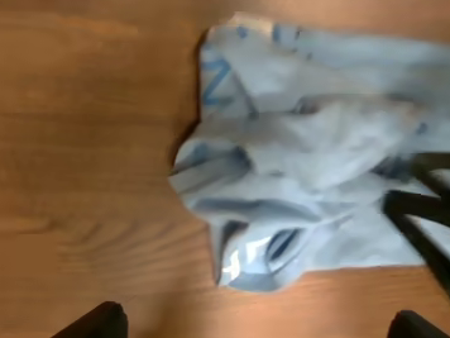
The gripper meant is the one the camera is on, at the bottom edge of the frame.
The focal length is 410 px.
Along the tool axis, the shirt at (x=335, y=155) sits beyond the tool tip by 17.1cm.
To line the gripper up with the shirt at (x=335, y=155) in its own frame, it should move 4.8cm to the right and 2.9cm down.
